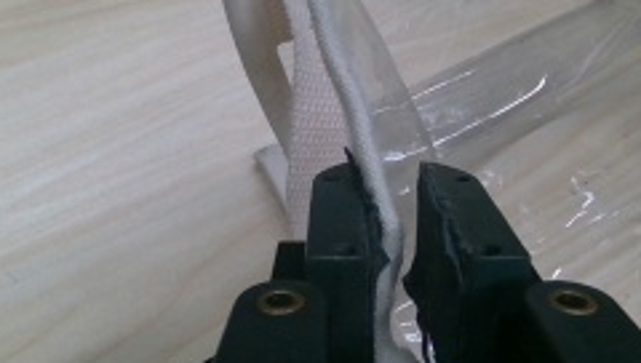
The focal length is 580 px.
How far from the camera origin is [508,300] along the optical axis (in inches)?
3.08

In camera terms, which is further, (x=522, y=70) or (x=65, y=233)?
(x=522, y=70)

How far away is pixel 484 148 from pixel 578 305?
0.674ft

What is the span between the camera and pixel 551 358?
6.4 centimetres

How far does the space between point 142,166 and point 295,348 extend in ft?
0.643

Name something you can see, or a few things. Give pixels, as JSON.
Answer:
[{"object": "woven strap", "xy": [311, 132]}]

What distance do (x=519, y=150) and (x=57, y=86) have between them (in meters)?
0.210

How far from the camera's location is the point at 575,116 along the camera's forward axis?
284 mm

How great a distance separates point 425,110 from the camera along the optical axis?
273 millimetres

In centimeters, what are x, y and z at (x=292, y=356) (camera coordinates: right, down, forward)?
(-0.3, 1.9, 6.5)

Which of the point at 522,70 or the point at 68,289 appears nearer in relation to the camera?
the point at 68,289

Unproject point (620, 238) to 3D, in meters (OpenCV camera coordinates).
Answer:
(0.142, 0.027, 0.268)

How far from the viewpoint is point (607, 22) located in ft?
0.996

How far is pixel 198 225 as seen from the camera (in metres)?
0.243

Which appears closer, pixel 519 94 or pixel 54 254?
pixel 54 254

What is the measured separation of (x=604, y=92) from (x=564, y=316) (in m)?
0.257

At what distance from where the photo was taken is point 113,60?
0.848 ft

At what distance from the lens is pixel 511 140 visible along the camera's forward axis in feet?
0.902
